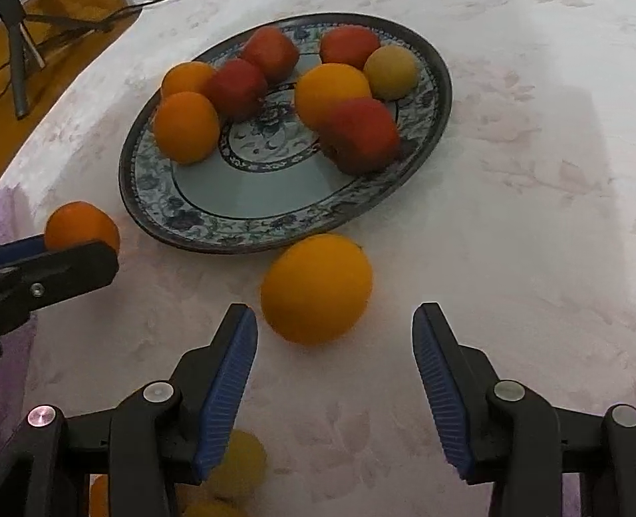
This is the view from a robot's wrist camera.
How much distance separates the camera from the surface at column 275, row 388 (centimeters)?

14.2 centimeters.

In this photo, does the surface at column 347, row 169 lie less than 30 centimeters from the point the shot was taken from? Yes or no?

Yes.

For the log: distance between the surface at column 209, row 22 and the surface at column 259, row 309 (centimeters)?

28.6 centimeters.

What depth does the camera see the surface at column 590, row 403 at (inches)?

4.3 inches.

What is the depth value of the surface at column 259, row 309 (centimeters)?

16.0 centimeters.

